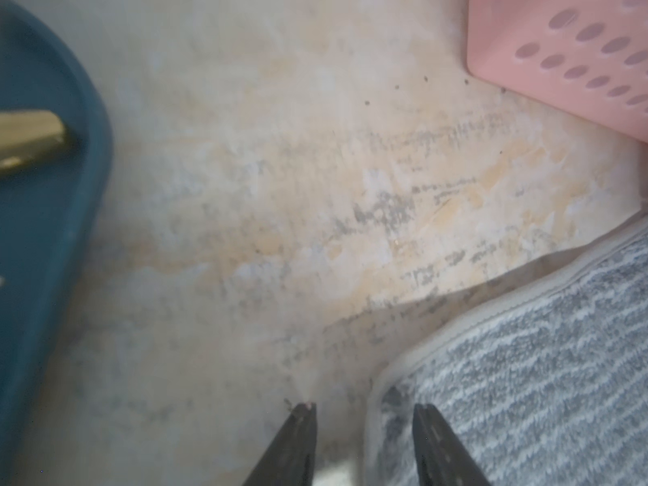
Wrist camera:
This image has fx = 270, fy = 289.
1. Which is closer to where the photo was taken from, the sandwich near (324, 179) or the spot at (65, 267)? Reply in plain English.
This photo doesn't show any sandwich.
2. What distance separates the spot at (119, 155) from the camera? Answer in cm. Round it. Reply in plain English.
Close to 9 centimetres.
3. distance the spot at (116, 348) and the spot at (540, 126)
Answer in cm. Round it. Reply in plain English.
About 20 centimetres, straight-line.
4. Point to the bare beige marble-look tabletop, then give the depth in cm.
(295, 190), 10 centimetres
